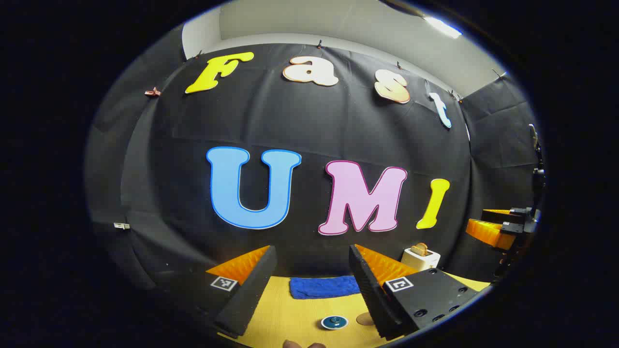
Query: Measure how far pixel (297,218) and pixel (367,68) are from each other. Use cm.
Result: About 91.2 centimeters.
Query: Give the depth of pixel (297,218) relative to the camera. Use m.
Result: About 0.519 meters.
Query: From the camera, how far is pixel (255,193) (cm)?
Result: About 48.8 centimeters.
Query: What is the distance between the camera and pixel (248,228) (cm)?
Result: About 48.0 centimeters.
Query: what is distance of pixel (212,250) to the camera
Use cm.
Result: About 50.2 centimeters.
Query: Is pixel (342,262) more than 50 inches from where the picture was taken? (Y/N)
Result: N.
